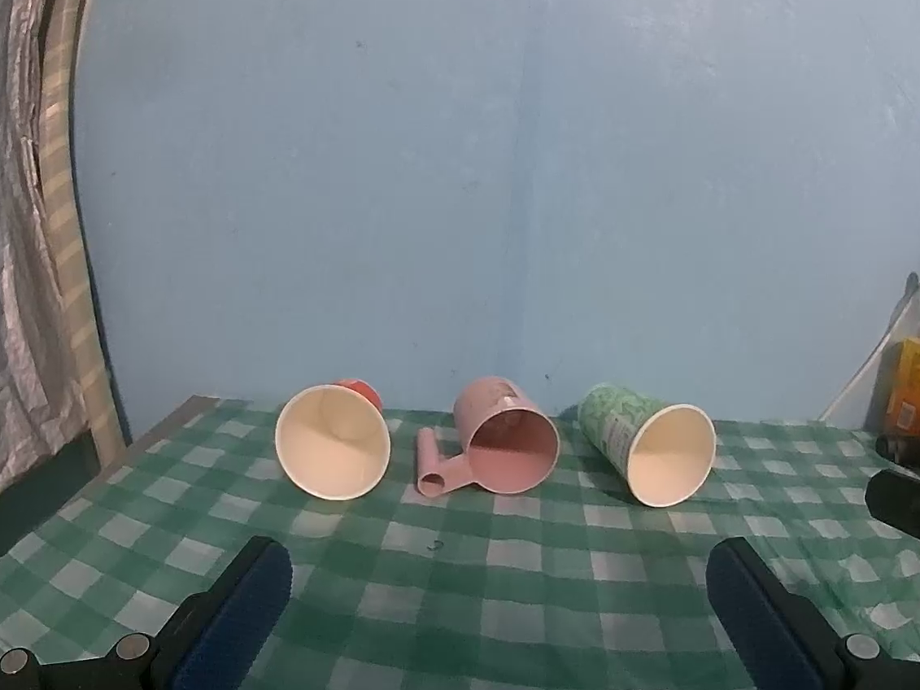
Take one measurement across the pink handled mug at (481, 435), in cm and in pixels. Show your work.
Real size ≈ 12.3 cm
Edges: (417, 438), (557, 433)
Apparent size = √((557 − 417)² + (438 − 433)²) = 140 px
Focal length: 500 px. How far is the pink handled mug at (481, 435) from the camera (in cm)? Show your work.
Depth = focal length × real size ÷ apparent size = 500 × 12.3 ÷ 140 = 43.9 cm
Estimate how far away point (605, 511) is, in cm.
37.7
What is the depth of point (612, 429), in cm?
40.7
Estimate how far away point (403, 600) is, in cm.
26.9
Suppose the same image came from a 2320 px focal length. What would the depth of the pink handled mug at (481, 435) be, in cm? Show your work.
Depth = focal length × real size ÷ apparent size = 2320 × 12.3 ÷ 140 = 203.8 cm
